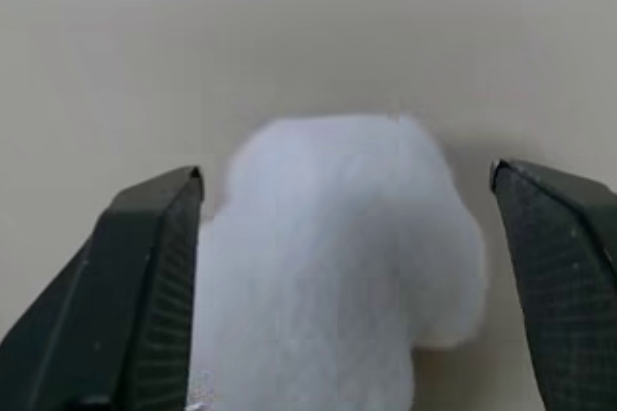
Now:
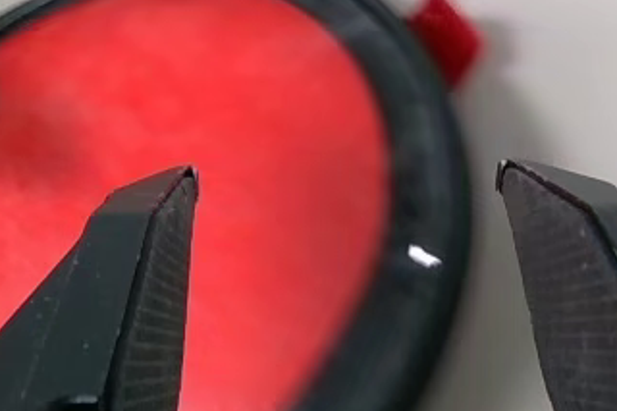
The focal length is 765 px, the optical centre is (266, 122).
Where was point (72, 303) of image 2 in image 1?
on the gripper
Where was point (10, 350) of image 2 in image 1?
on the gripper
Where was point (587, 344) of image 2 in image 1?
on the gripper
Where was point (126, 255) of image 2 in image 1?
on the gripper
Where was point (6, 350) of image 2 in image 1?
on the gripper
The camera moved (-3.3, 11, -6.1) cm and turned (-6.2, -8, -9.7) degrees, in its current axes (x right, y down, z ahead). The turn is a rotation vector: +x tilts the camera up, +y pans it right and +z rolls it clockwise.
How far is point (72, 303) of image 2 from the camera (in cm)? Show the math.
Match in image 1: it moves with the camera, so can't triangulate
Depth by eye ~ 6.9 cm
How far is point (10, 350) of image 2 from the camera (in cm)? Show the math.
Match in image 1: it moves with the camera, so can't triangulate
Depth by eye ~ 6.6 cm
